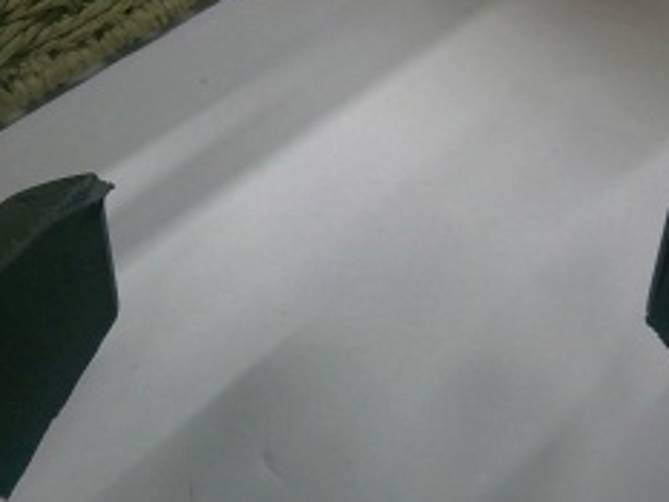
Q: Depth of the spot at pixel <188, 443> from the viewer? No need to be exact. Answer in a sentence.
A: The camera sees the spot at pixel <188, 443> at a depth of 11 cm.
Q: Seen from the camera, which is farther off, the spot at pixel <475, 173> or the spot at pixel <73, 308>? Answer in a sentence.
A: Seen from the camera, of the spot at pixel <475, 173> and the spot at pixel <73, 308> the further one is the spot at pixel <475, 173>.
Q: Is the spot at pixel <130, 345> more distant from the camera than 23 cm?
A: no
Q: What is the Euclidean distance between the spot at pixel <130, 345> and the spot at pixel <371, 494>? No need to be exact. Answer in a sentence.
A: The spot at pixel <130, 345> and the spot at pixel <371, 494> sit about 5 cm from each other.
